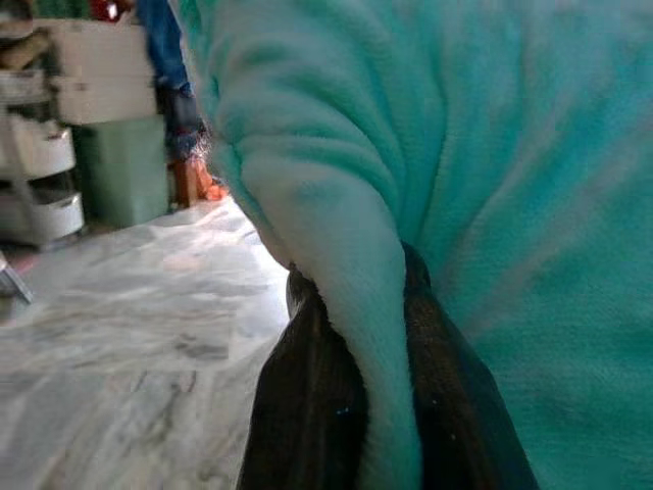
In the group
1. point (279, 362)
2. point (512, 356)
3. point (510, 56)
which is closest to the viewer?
point (279, 362)

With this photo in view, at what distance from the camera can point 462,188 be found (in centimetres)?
10.3

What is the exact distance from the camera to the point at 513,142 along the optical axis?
10.6 centimetres

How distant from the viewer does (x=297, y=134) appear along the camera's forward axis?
8.8cm

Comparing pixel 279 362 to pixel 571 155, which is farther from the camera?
pixel 571 155

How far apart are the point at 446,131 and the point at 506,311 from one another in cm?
4.7

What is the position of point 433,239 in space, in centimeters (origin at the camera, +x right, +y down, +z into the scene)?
(2.4, -0.2, 10.0)

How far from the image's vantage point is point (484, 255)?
0.10 m

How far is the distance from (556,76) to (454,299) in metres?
0.07

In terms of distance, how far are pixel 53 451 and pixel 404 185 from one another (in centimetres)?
123.4

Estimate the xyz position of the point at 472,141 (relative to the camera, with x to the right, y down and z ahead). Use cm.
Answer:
(3.6, -2.7, 10.5)

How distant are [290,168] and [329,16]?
0.171 ft

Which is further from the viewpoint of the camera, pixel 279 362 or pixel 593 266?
pixel 593 266

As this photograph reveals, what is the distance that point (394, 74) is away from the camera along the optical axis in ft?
0.34

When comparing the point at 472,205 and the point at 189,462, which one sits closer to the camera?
the point at 472,205

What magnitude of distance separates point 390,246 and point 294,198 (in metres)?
0.02

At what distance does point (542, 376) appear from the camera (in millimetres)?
82

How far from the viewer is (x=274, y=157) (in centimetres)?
8.5

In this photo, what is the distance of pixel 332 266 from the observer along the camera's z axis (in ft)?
0.21

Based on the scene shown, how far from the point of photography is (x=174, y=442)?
1031 mm

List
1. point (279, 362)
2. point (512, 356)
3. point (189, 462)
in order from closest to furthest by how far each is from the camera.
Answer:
point (279, 362) → point (512, 356) → point (189, 462)

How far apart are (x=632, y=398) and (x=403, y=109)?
77 millimetres

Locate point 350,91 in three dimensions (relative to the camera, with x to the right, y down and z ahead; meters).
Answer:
(0.004, -0.036, 0.095)
